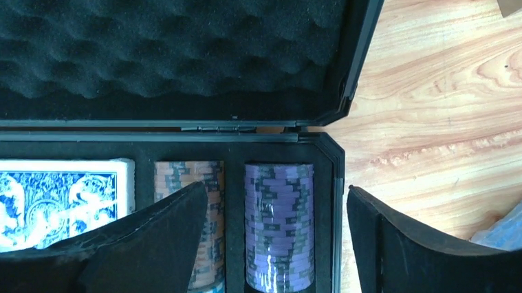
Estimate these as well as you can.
Question: Is the blue card deck inside 3 inches of the manipulator's finger tips? (yes/no)
Answer: no

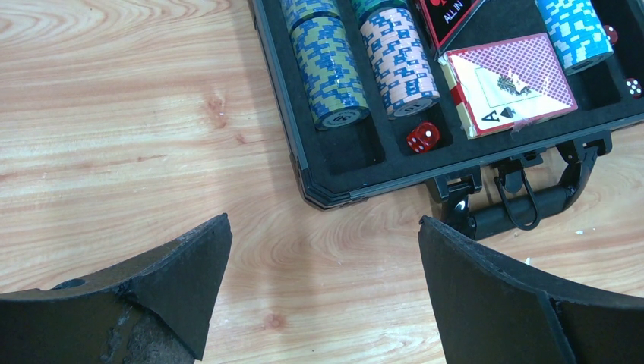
Question: Is the red die at (423,138) inside 9 inches of the manipulator's finger tips? (yes/no)
Answer: yes

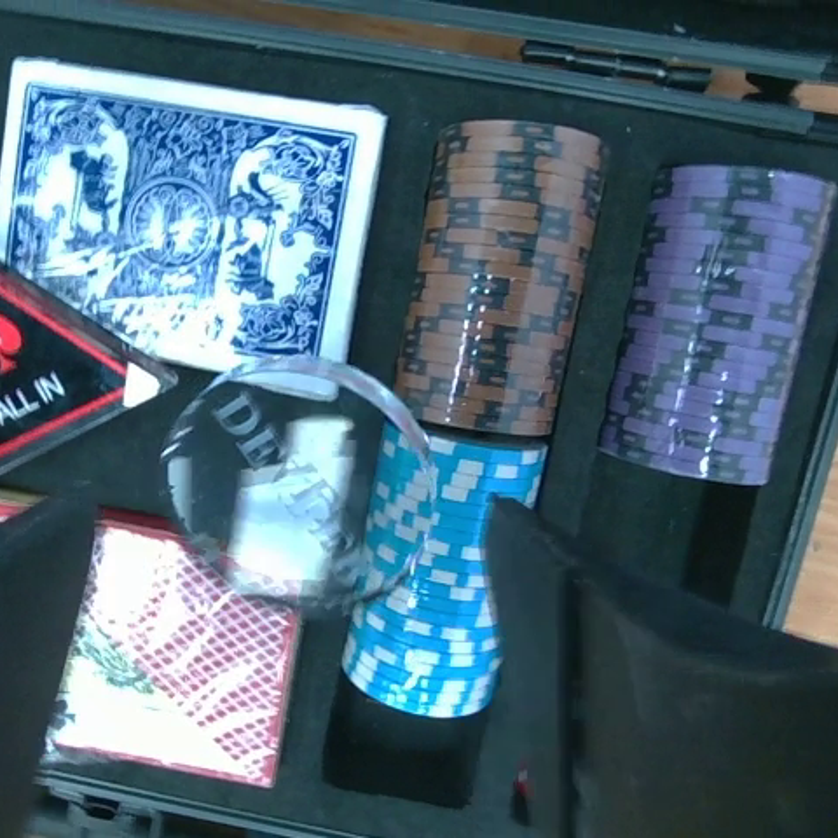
Question: Is the triangular button at (39,374) inside 2 inches of the manipulator's finger tips? (yes/no)
Answer: no

